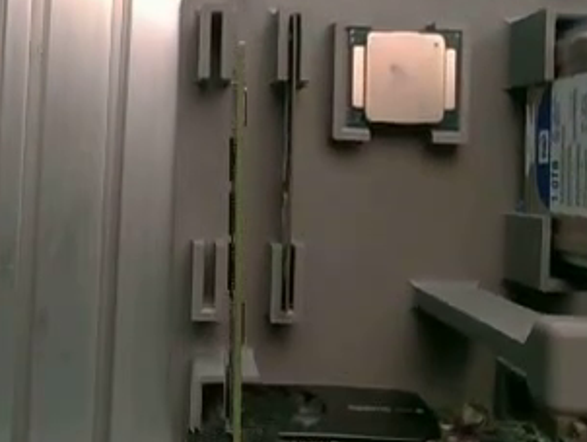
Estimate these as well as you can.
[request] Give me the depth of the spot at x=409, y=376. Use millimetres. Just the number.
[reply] 386
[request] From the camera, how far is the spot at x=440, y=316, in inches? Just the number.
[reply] 13.8
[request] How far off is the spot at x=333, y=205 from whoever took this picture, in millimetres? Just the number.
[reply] 375
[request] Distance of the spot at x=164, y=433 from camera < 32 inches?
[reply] yes
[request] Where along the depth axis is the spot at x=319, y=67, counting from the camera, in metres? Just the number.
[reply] 0.370
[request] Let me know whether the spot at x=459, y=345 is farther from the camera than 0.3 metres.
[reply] yes
